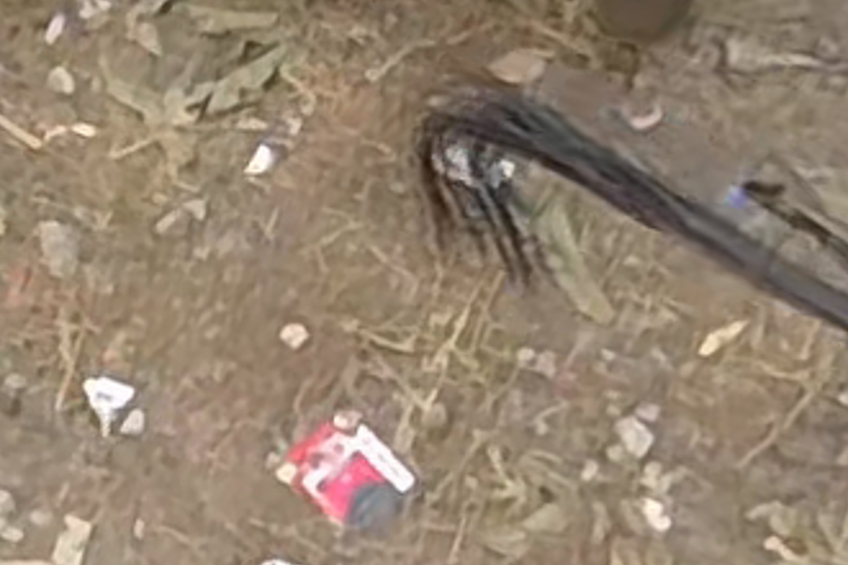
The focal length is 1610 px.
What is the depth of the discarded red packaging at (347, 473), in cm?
159.1
